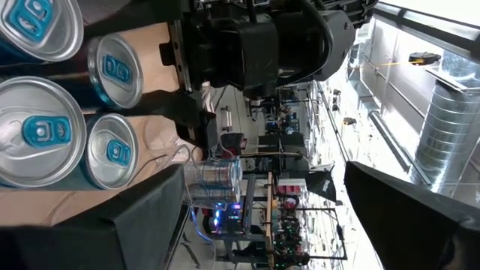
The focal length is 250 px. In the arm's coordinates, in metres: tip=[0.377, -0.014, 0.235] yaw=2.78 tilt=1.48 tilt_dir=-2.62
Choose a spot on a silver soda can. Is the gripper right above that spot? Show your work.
Silver soda can: pixel (100, 76)
Spot straight below the gripper: (57, 185)
Error right in the image ≈ -0.002 m
Error up in the image ≈ 0.072 m
Image right, in the arm's axes = (cos(yaw), sin(yaw)) = (cos(2.78), sin(2.78)) = (-0.935, 0.354)
Image up, in the arm's axes = (-sin(yaw), cos(yaw)) = (-0.354, -0.935)
Move = error right × image right + error up × image up = -0.002 × (-0.935, 0.354) + 0.072 × (-0.354, -0.935) = (-0.024, -0.068) m
Goal = tip + move = (0.377, -0.014) + (-0.024, -0.068) = (0.353, -0.082) m
Distance to move = √((-0.024)² + (-0.068)²) = 0.072 m
Lined up (within 0.02 m)? 0.072 ≥ 0.02, so no
